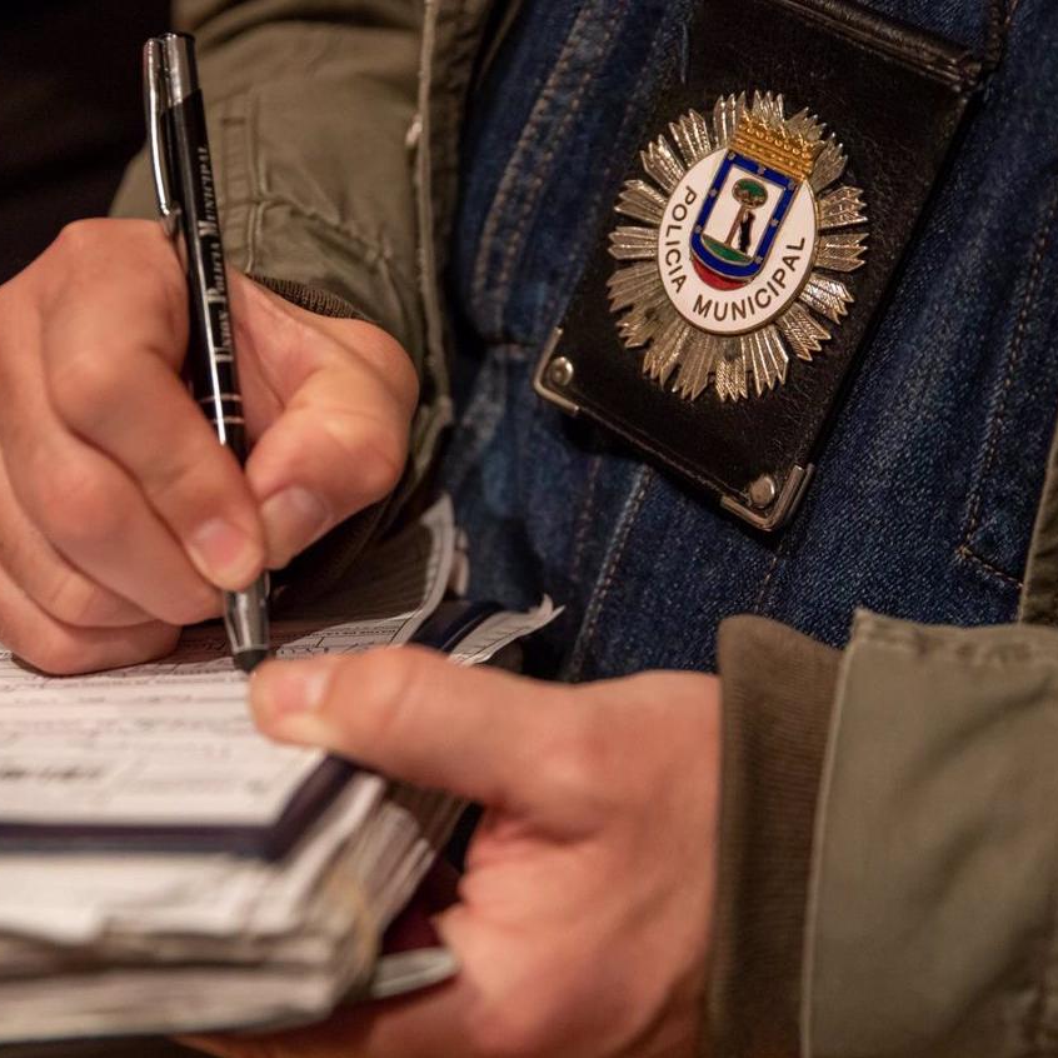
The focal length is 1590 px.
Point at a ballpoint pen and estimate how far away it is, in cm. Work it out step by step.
Position in the image: (206, 285)
Opposite edges: (170, 33), (254, 663)
Span in pixels = √((254 − 170)² + (663 − 33)²) = 636 px
Real span ≈ 14.1 cm
Distance = focal length × real span ÷ span in pixels = 1590 × 14.1 ÷ 636 = 35.2 cm
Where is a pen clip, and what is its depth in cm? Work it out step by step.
Position in the image: (159, 130)
Opposite edges: (150, 39), (169, 233)
Span in pixels = √((169 − 150)² + (233 − 39)²) = 195 px
Real span ≈ 4.4 cm
Distance = focal length × real span ÷ span in pixels = 1590 × 4.4 ÷ 195 = 35.9 cm
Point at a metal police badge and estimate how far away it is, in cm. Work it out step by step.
Position in the image: (734, 249)
Opposite edges: (690, 397), (779, 96)
Span in pixels = √((779 − 690)² + (397 − 96)²) = 314 px
Real span ≈ 7.1 cm
Distance = focal length × real span ÷ span in pixels = 1590 × 7.1 ÷ 314 = 36.0 cm
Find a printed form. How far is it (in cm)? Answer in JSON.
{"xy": [76, 725], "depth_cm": 30.6}
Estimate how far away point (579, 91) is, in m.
0.401
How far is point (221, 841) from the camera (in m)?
0.247
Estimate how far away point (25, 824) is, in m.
0.254
